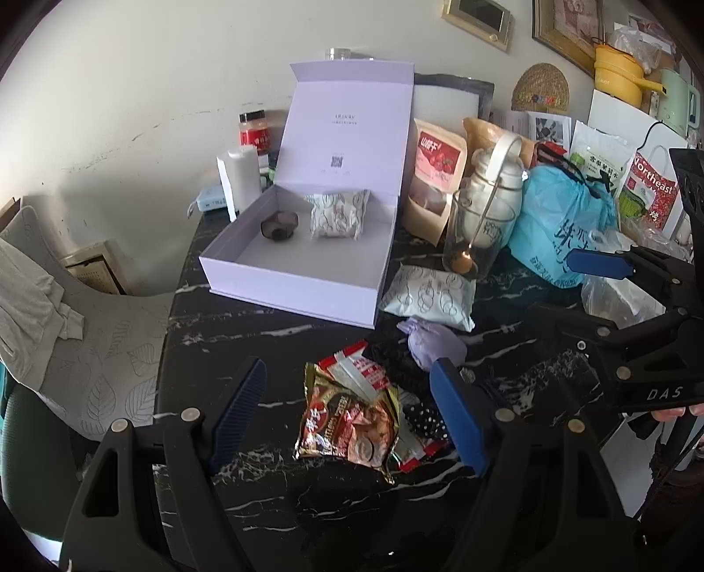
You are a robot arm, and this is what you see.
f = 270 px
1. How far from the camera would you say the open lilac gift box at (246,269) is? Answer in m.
0.291 metres
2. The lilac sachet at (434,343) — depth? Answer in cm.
24.8 centimetres
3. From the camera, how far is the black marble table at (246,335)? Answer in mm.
294 millimetres
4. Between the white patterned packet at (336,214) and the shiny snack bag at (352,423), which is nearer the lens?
The shiny snack bag
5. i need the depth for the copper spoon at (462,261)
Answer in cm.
34.2 centimetres
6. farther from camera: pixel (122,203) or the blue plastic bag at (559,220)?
Pixel (122,203)
